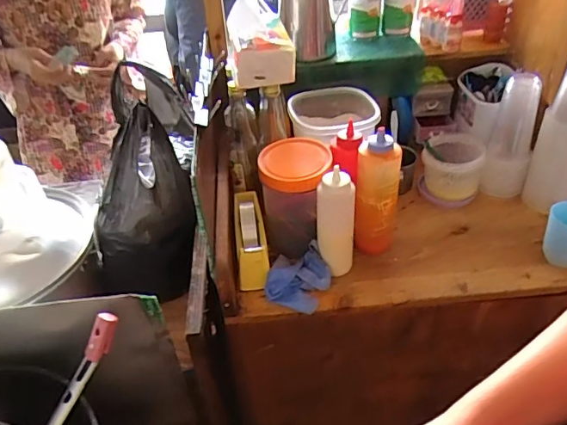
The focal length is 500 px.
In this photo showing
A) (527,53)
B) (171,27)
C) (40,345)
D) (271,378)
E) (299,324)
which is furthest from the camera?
(171,27)

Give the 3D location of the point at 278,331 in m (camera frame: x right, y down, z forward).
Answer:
(-0.009, 0.203, 0.848)

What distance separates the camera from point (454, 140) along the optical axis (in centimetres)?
105.8

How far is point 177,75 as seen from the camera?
2205mm

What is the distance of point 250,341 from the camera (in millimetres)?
861

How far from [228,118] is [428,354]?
1.889 ft

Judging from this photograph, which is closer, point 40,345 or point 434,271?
point 40,345

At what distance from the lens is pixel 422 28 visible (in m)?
1.124

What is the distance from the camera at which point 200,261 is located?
82.3 centimetres

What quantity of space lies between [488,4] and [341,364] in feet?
2.726

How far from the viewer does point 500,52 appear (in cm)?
111.1

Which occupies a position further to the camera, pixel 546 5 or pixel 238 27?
pixel 546 5

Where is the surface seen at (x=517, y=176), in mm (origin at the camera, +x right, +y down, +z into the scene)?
(465, -71, 1000)

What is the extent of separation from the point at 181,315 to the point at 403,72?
0.695m

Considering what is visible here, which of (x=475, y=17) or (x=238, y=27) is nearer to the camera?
(x=238, y=27)

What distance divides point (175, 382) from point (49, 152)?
2.970 ft

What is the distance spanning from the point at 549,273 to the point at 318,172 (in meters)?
0.431

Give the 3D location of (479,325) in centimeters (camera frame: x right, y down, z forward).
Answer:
(34.1, 19.7, 87.3)

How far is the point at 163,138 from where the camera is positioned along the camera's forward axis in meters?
0.861

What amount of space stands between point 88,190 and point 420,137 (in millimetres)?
845

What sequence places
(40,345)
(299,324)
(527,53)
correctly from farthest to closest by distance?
1. (527,53)
2. (299,324)
3. (40,345)

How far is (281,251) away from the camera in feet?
3.038

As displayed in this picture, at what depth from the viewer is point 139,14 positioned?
144.4 cm
